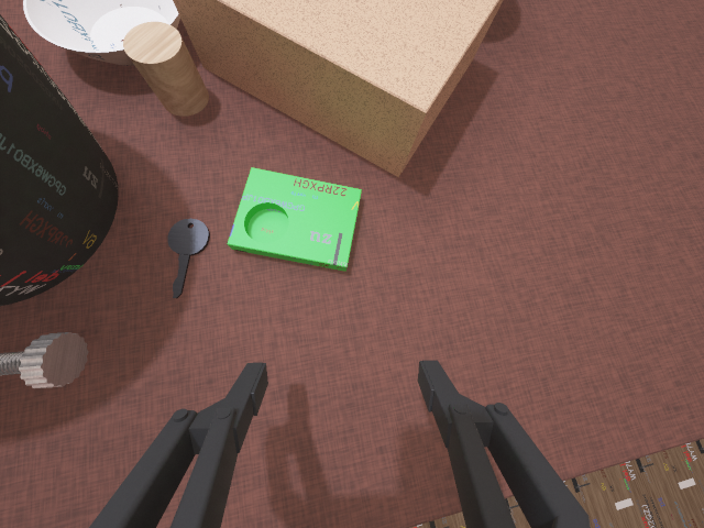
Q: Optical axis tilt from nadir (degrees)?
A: Roughly 16 degrees
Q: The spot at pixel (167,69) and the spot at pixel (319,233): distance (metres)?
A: Roughly 0.145 m
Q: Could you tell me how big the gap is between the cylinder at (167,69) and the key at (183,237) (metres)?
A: Roughly 0.088 m
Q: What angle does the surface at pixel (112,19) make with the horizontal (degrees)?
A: Roughly 0 degrees
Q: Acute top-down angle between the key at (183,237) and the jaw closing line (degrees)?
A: Roughly 77 degrees
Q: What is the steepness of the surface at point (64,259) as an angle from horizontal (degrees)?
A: Roughly 76 degrees
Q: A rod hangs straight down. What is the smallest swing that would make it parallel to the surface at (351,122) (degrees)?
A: Roughly 0 degrees
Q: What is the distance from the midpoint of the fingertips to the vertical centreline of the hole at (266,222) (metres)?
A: Roughly 0.104 m
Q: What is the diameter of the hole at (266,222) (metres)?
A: Roughly 0.029 m
